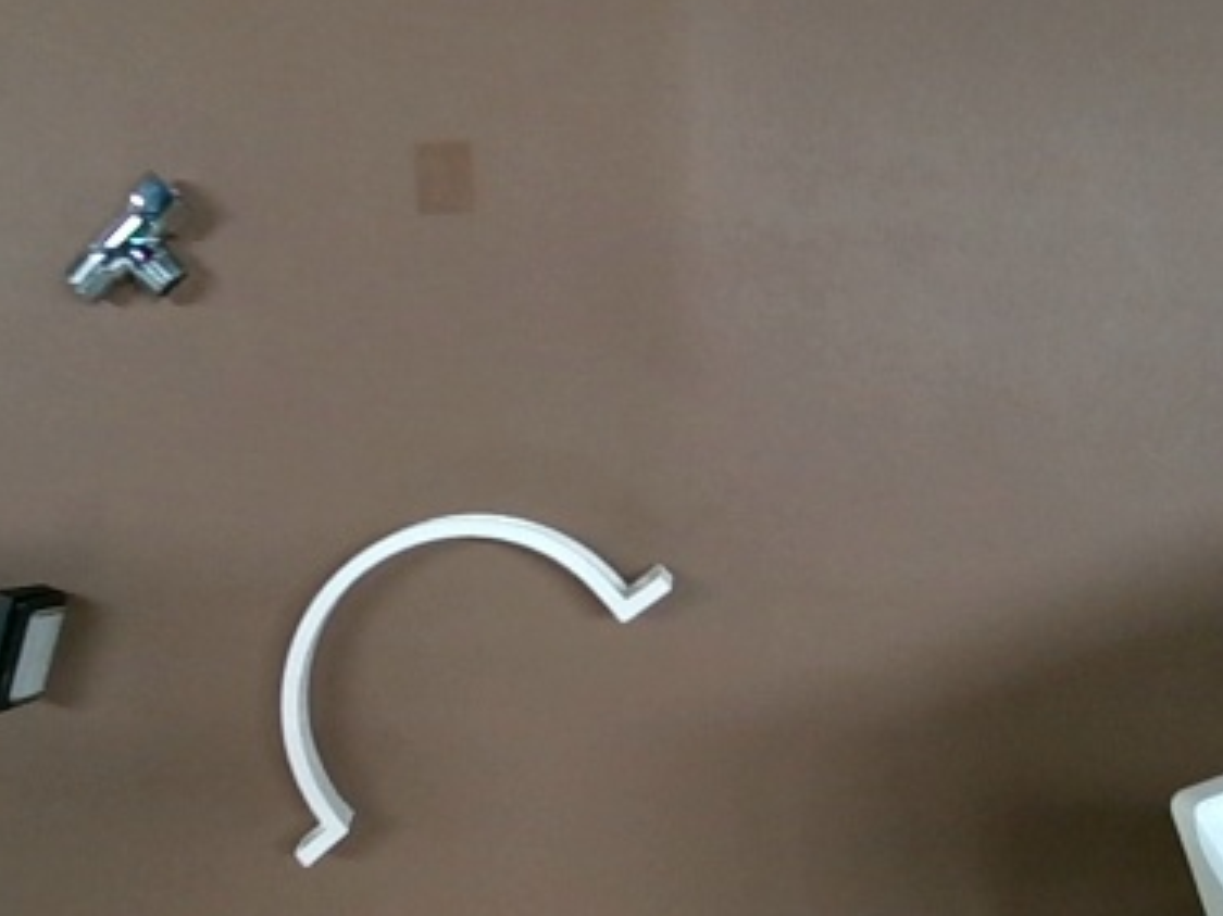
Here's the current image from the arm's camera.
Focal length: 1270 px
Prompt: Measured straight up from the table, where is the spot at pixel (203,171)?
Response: 0.0 centimeters

